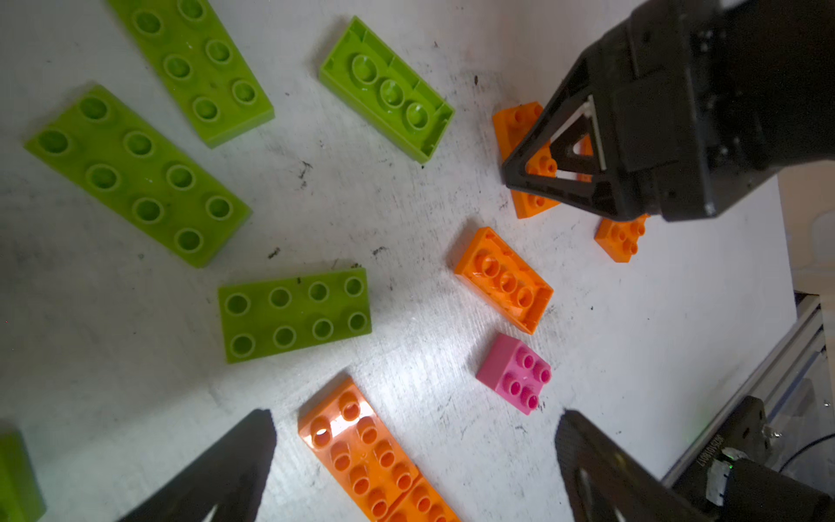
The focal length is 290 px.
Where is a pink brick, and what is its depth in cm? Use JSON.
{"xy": [514, 372], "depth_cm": 16.8}
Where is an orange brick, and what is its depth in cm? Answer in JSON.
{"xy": [491, 269], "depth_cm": 17.2}
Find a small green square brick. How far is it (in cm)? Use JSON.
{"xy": [291, 314], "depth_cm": 13.0}
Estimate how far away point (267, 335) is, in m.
0.13
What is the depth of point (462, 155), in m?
0.17
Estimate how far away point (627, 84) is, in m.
0.11
